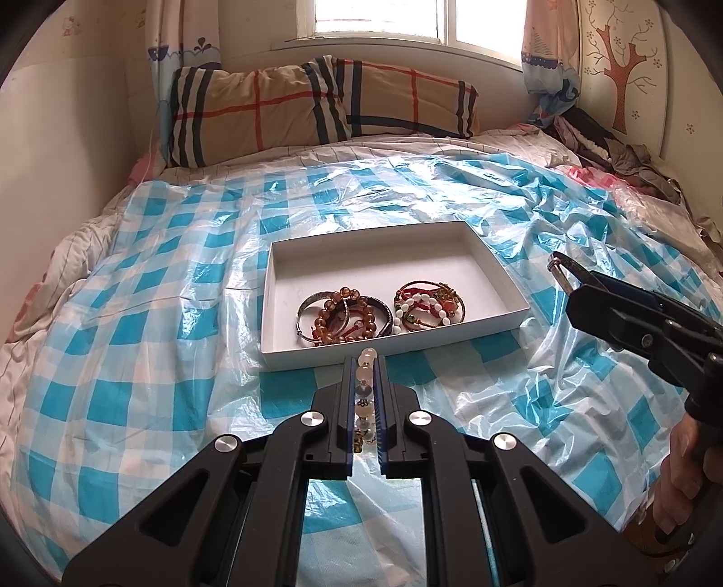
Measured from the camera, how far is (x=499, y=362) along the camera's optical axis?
0.874ft

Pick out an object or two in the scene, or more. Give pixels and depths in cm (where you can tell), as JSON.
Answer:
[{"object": "pale beaded bracelet", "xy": [363, 388]}, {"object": "shallow white box", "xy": [398, 340], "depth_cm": 26.2}, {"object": "window", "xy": [420, 20]}, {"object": "plaid pillow", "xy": [316, 105], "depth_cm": 76.9}]

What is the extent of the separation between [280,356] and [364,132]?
895 mm

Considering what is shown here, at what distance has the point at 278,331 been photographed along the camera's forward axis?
11.98 inches

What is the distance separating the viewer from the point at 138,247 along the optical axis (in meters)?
0.453

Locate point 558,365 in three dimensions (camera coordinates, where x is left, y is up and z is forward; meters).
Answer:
(-0.222, -0.079, 0.245)

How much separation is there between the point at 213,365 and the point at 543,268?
455 mm

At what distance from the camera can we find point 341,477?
0.219 feet

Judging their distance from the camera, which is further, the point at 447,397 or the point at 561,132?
the point at 561,132

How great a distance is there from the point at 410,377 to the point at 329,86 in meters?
0.975

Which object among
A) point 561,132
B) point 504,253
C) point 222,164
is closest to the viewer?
point 504,253

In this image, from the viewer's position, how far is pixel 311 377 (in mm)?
260

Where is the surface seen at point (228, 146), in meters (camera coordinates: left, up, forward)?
(0.431, 0.488, 0.752)

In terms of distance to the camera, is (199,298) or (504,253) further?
(504,253)

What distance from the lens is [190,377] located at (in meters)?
0.247

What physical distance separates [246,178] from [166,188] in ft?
0.770

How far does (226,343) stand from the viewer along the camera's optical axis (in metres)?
0.271

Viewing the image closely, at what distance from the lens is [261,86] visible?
70.0 cm
